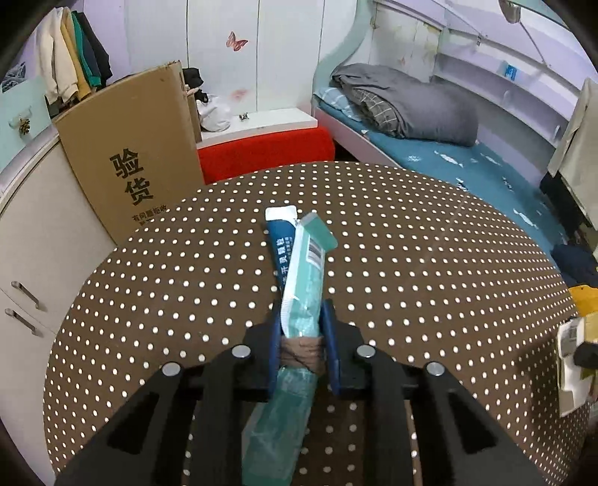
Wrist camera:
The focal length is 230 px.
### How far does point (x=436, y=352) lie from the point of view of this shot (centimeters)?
Estimated at 11.2 centimeters.

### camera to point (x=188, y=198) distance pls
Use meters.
Estimated at 0.189 meters.

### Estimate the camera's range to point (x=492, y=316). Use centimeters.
About 12.5 centimeters from the camera.

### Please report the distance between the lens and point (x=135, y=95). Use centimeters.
41.3 centimeters or so.

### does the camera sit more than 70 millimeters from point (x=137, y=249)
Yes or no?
Yes

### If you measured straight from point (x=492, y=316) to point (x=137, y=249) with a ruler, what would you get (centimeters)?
Close to 28.4 centimeters.

